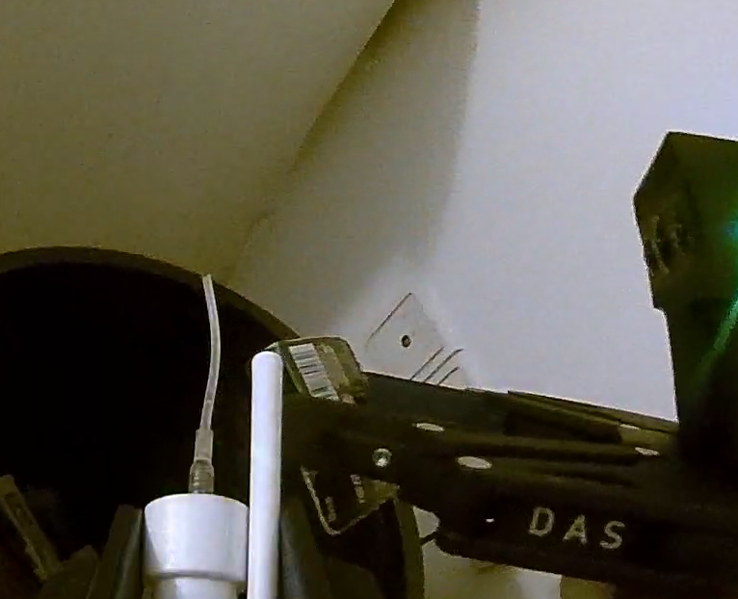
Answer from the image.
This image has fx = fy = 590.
> Next: depth of the spot at pixel 377,68 minus depth of the spot at pixel 343,464. [millimetres] No need to be exact.
449 millimetres
> what is distance of the spot at pixel 205,82 to the camera
[millimetres] No need to be exact.
539 millimetres
> Which sits further from the lens, the spot at pixel 54,116 or the spot at pixel 287,530?
The spot at pixel 54,116
> Tell me how far into the scene the spot at pixel 579,119 sits, measured from the camera. [millimetres] No need to be exact.
474 millimetres
> Camera-to-spot at pixel 566,252 range in millimetres? No need to be exact.
492 millimetres
